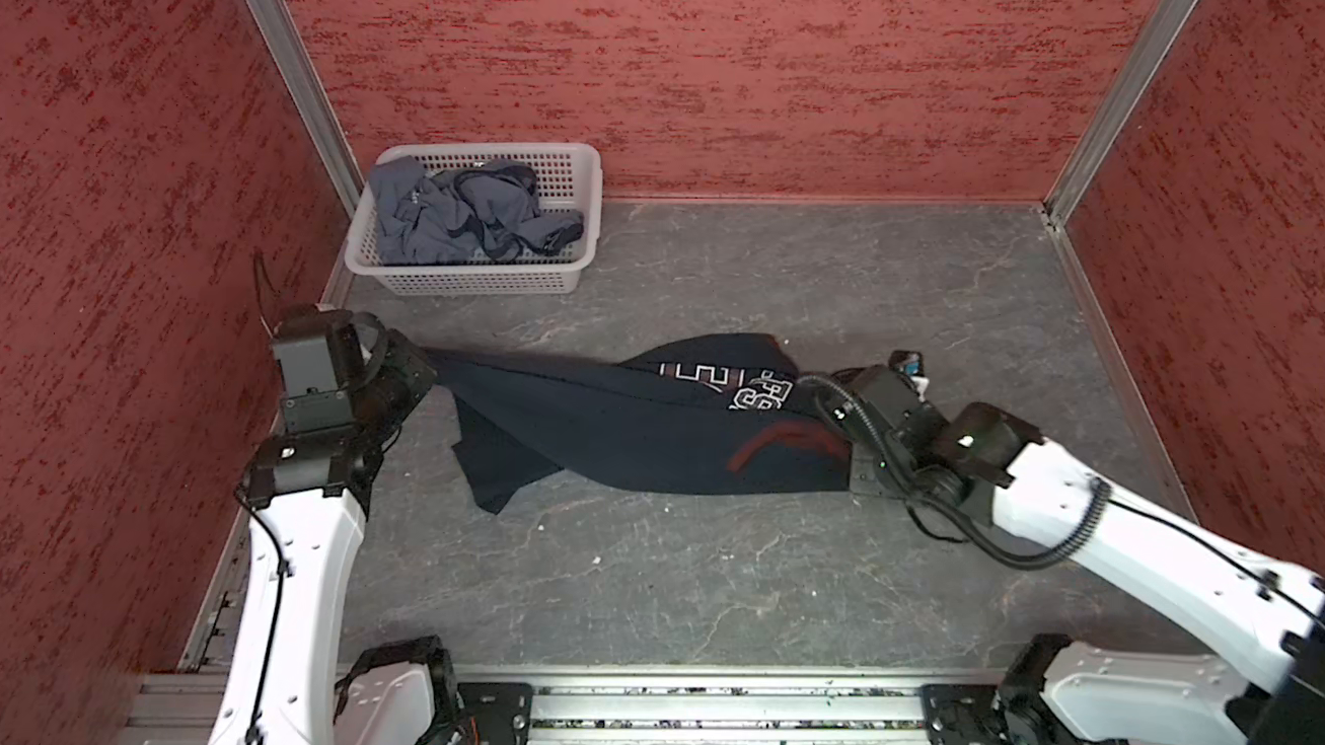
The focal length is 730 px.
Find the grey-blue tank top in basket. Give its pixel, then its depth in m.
(421, 211), 1.108 m
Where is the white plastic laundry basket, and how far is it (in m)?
(569, 176), 1.204 m
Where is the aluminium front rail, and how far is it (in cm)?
(613, 727), 76.4 cm
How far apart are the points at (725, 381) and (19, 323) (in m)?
0.727
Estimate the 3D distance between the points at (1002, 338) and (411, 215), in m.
0.899
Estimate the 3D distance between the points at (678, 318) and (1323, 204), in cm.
76.3
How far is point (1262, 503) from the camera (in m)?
0.847
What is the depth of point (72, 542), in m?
0.679
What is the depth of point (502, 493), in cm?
88.7
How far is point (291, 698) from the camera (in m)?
0.417
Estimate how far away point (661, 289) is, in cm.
113.2
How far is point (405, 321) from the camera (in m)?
1.086
